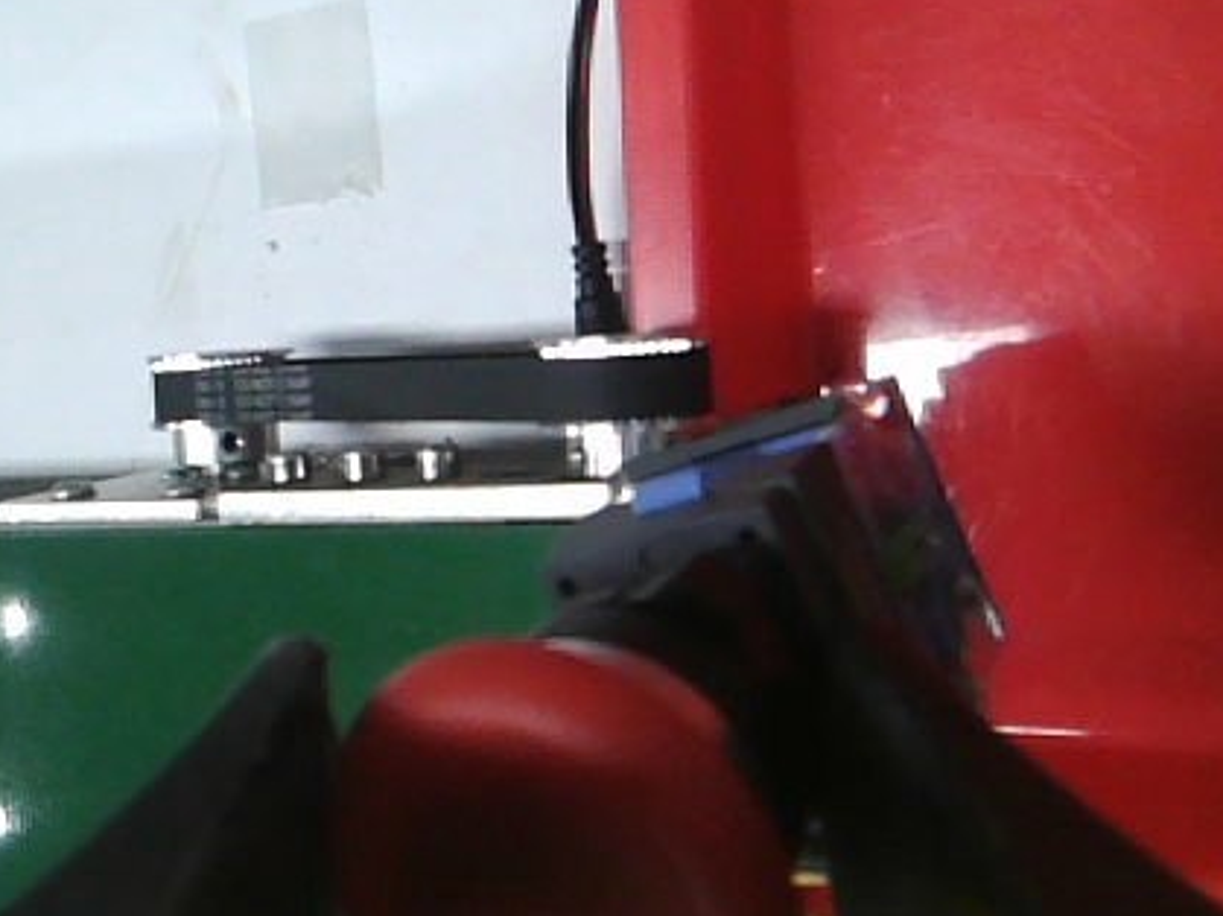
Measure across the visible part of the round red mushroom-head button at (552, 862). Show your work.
Actual span ~ 2.5 cm
Edge pixels: (340, 862), (789, 862)
Span in pixels = 789 - 340 = 449 px
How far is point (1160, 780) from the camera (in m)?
0.231
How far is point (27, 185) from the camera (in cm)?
33.8
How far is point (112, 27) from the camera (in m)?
0.327
